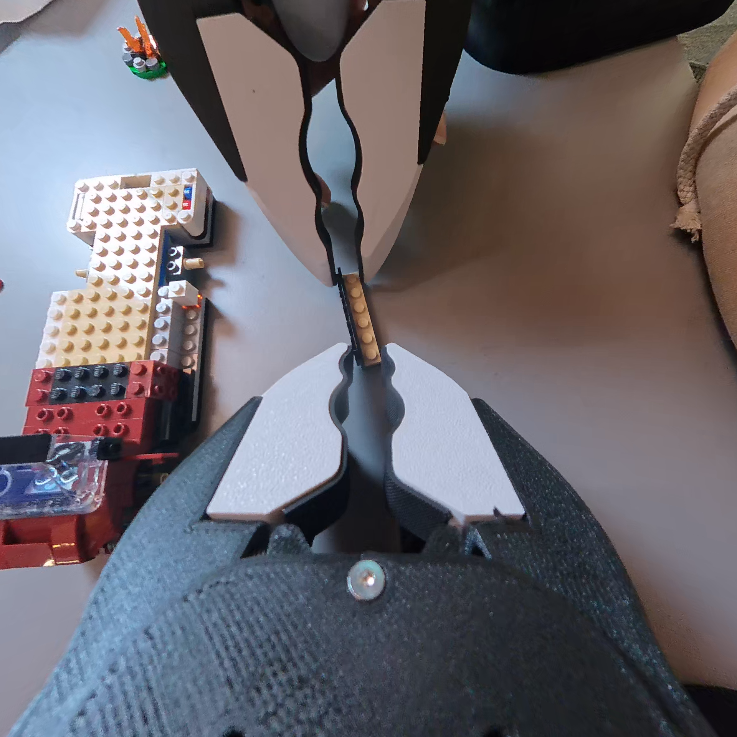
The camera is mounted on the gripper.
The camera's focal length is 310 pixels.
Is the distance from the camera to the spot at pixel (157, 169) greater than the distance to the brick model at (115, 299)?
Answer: yes
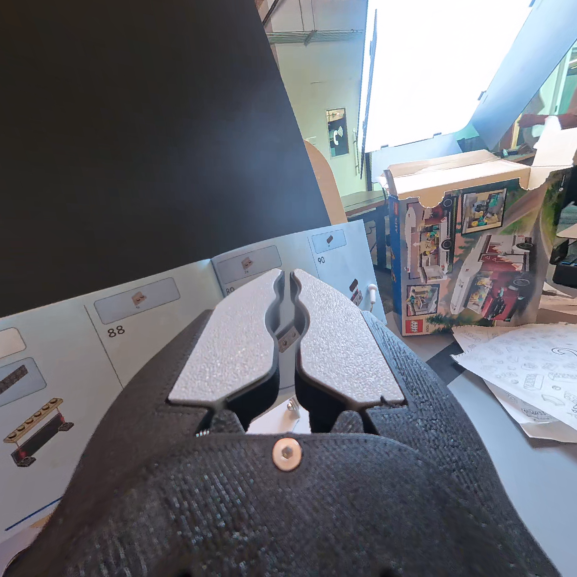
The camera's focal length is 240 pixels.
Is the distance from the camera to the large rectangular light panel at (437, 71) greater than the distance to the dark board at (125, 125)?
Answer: yes
